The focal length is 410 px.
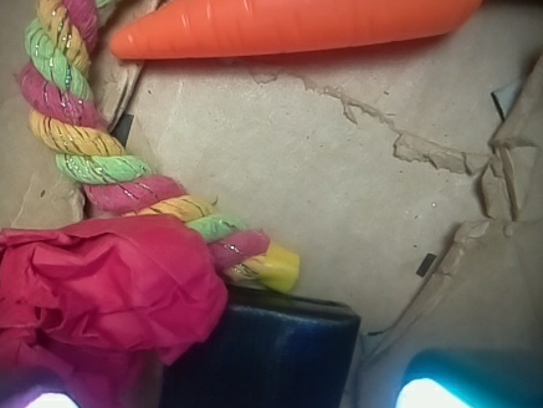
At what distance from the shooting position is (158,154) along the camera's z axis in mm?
122

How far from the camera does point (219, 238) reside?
11.1 cm

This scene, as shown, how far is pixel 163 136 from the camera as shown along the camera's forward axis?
122 mm

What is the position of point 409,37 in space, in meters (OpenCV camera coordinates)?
(0.035, -0.042, 0.110)

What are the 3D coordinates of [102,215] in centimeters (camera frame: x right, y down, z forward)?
(-5.1, 0.3, 11.9)

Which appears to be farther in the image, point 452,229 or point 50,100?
point 452,229

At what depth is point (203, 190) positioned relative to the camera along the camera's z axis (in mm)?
123

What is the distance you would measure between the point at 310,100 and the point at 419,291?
0.210 feet

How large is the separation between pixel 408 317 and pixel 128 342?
0.081 meters

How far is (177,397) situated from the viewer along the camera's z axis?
0.335 ft

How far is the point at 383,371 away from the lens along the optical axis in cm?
12.2

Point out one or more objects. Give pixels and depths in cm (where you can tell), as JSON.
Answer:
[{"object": "black box", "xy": [262, 372], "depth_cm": 10.4}, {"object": "red paper ball", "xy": [106, 296], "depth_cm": 8.4}, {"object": "rope toy", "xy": [86, 129]}]

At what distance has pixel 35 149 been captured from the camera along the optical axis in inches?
4.69

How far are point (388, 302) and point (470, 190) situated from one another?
39mm

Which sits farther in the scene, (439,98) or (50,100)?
(439,98)

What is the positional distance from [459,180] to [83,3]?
112 mm

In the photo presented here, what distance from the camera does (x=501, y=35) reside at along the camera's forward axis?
4.76 inches

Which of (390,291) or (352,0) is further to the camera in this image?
(390,291)
